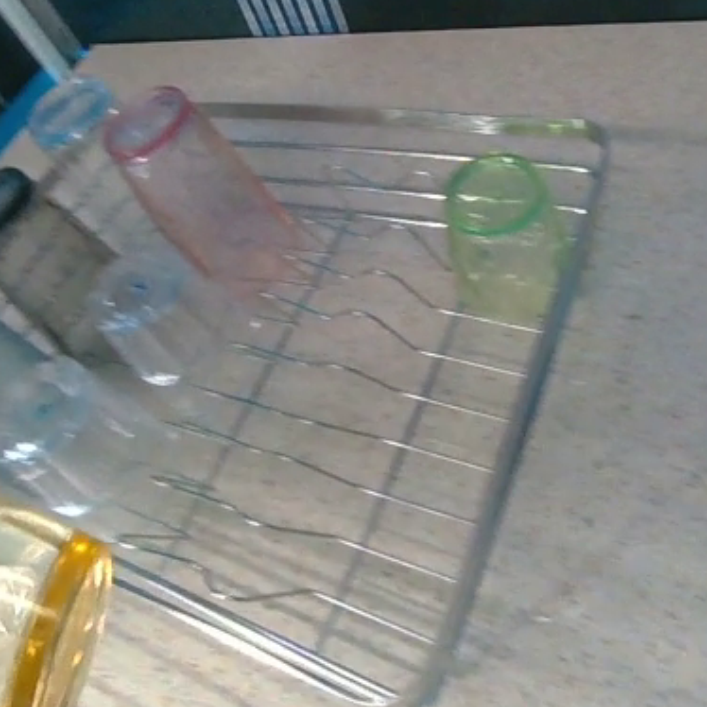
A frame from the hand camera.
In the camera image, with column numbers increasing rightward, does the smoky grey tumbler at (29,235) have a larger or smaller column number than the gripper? smaller
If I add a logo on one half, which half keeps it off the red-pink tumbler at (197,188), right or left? right
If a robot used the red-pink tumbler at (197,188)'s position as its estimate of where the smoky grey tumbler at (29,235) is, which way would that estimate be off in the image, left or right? right
